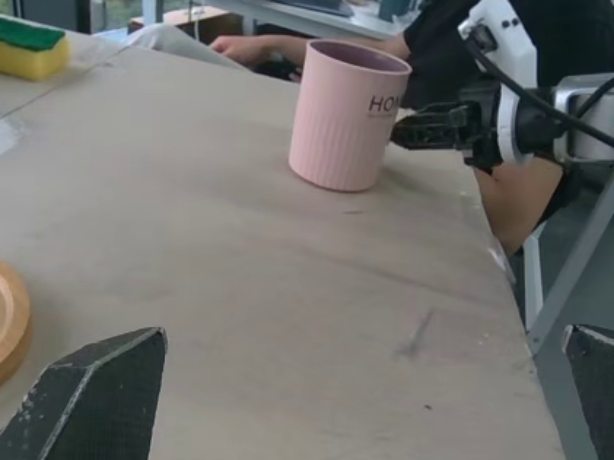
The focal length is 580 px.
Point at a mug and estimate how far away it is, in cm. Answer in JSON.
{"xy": [347, 117], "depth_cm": 39.8}
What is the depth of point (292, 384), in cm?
25.9
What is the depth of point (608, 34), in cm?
74.5
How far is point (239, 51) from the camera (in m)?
1.068
